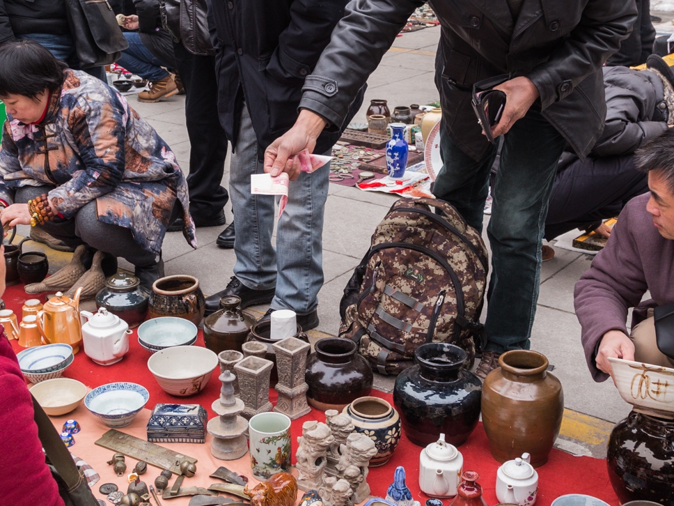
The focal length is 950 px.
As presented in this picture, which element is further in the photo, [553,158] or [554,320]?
[554,320]

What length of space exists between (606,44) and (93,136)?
6.26 ft

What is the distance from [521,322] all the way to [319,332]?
2.56ft

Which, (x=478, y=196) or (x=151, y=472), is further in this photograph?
(x=478, y=196)

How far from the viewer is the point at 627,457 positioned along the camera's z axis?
2.54 meters

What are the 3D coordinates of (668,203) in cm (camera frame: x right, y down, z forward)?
(84, -13, 252)

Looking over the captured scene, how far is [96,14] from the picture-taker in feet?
14.1

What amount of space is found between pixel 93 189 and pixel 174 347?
84 centimetres

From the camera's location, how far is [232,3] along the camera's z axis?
11.1 feet

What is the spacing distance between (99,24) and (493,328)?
2327mm

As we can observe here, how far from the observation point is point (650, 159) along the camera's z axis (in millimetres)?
2556

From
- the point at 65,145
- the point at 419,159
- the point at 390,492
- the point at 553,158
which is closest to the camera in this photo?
the point at 390,492

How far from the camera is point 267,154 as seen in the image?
300 cm

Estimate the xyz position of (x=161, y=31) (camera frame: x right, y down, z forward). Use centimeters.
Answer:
(-118, -149, 624)

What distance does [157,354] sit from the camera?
3182 millimetres

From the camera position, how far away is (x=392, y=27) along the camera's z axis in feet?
10.1

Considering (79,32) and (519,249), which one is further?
(79,32)

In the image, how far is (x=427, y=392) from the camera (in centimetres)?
281

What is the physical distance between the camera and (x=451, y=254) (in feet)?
10.6

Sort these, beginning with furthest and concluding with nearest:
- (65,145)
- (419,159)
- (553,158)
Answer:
(419,159), (65,145), (553,158)

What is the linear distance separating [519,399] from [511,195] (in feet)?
2.48

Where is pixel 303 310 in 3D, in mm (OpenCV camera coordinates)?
(-129, 216, 3586)

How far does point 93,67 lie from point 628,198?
98.6 inches
